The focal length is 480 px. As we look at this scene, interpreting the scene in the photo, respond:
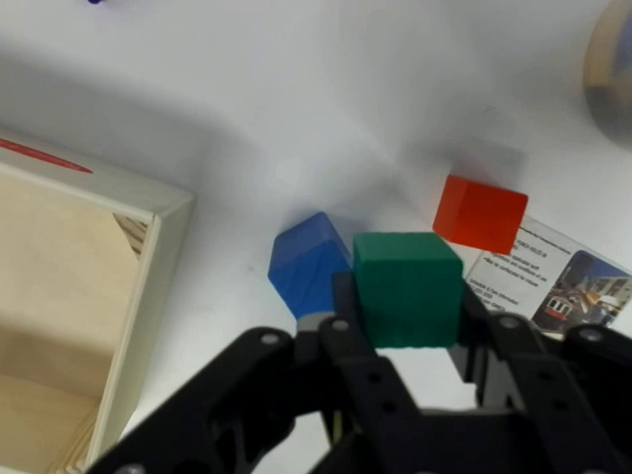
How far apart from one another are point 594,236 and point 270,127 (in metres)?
0.173

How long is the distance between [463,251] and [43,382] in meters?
0.235

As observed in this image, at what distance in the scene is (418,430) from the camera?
0.265 feet

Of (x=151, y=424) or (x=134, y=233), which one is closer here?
(x=151, y=424)

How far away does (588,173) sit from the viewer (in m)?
0.240

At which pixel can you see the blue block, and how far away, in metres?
(308, 266), 0.188 metres

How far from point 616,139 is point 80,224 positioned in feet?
0.860

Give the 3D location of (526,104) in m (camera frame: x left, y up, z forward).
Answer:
(-0.100, 0.063, 0.231)

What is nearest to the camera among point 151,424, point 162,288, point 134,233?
point 151,424

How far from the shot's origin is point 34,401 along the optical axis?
9.76 inches

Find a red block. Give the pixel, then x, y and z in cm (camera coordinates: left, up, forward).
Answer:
(482, 216), at (-7.4, 0.9, 21.5)

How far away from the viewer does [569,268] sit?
25.2 centimetres

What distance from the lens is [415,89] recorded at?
0.749 feet

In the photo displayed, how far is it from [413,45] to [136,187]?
14.0 cm

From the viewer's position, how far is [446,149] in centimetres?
23.6

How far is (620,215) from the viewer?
0.808 feet

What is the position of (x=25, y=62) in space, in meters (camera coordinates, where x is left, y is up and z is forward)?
(0.135, 0.081, 0.223)

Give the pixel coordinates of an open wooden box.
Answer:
[166, 244]

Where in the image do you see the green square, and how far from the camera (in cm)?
(411, 299), 14.2 cm

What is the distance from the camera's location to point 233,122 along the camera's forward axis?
0.231 metres

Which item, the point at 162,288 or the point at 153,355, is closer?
the point at 162,288
